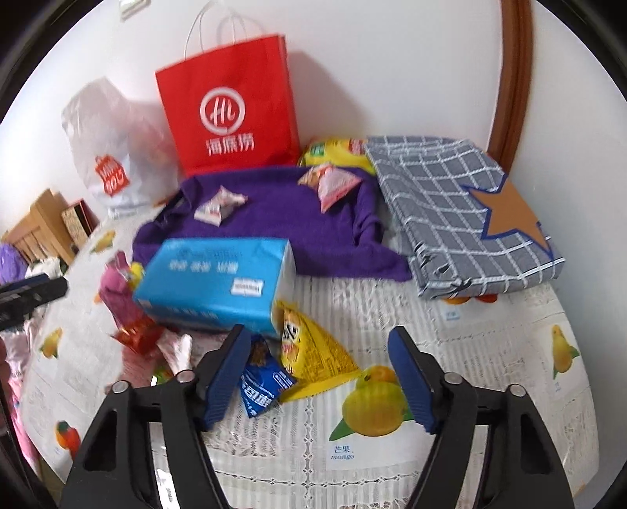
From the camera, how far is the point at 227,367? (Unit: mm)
82 mm
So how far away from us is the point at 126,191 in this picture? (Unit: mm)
366 mm
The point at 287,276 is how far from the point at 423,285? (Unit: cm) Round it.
14 cm
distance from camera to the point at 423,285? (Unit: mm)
239 mm
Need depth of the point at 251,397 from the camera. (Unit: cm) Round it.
17 cm
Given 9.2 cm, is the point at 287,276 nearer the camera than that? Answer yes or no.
no
